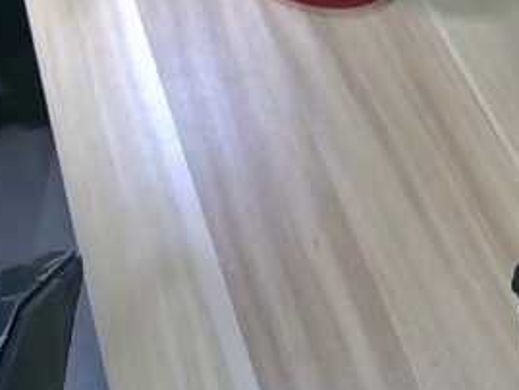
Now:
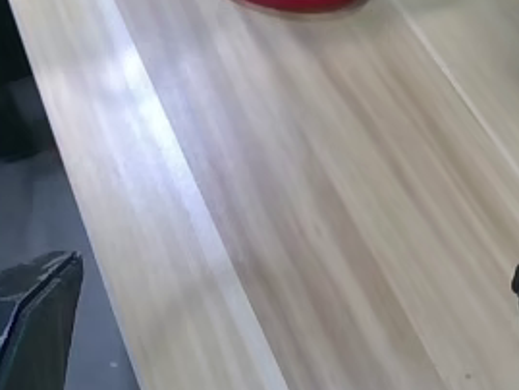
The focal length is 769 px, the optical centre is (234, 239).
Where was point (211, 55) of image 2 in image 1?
[223, 44]
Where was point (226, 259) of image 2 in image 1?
[215, 264]
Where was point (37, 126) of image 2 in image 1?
hidden
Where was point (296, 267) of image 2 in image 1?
[288, 279]
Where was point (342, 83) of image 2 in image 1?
[358, 86]
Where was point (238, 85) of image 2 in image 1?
[248, 79]
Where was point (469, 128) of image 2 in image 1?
[489, 145]
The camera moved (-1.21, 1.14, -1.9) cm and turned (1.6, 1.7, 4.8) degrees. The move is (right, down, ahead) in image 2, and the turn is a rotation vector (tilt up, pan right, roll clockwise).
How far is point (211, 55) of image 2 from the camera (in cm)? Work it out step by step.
In image 1: (223, 44)
Lens distortion: small
With the camera's turn undone = (223, 44) rotated by (-1.6, -1.7, -4.8) degrees = (185, 69)
Disparity in x = 185 - 211 = -26 px
Pixels from centre = 185 - 234 = -49 px
Depth = (focal length * move right - pixels from centre * move ahead) / disparity = (769 * (-1.21) - (-49) * (-1.9)) / (-26) = (-930.49 - 93.1) / (-26) = -1023.59 / (-26) = 39.4 cm
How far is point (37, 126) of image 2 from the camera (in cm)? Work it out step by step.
In image 1: hidden, so can't triangulate
Depth by eye: about 118.8 cm
